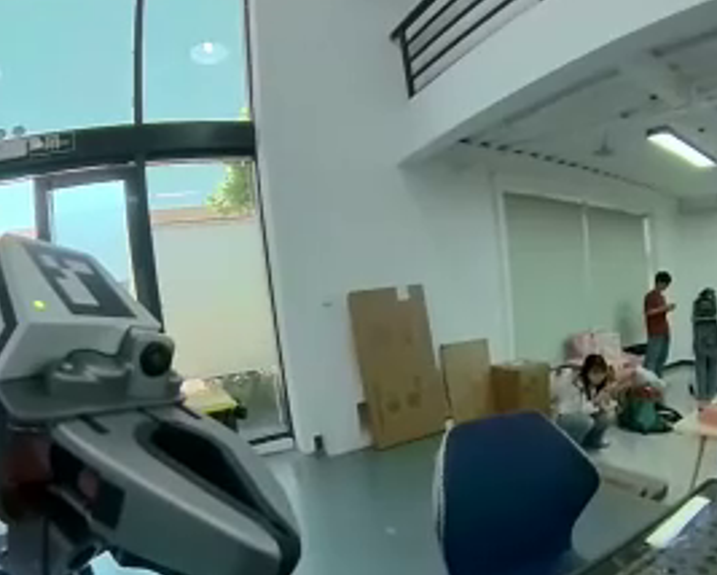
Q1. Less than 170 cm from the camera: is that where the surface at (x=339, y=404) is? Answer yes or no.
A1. no

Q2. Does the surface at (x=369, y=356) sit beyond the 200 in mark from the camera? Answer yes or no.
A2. no

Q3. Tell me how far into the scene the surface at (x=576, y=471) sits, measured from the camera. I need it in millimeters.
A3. 852 mm

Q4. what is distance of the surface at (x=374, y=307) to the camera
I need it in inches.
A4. 132 in

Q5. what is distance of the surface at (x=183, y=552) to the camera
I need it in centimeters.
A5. 11 cm

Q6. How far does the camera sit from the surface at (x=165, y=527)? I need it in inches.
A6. 5 in

